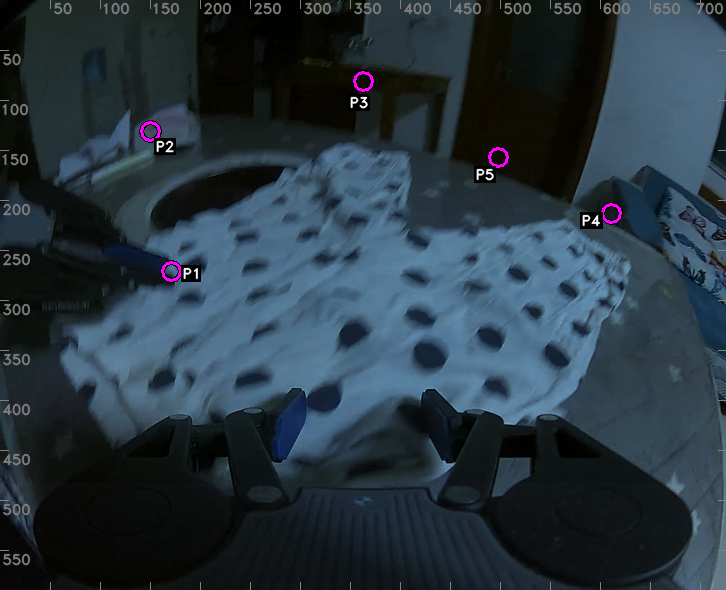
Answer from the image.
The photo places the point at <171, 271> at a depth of 0.2 m.
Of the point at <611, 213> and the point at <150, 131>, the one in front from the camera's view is the point at <150, 131>.
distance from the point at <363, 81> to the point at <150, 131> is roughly 1.2 m
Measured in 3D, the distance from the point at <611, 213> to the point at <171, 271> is 1.6 m.
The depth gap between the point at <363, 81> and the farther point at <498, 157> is 0.7 m.
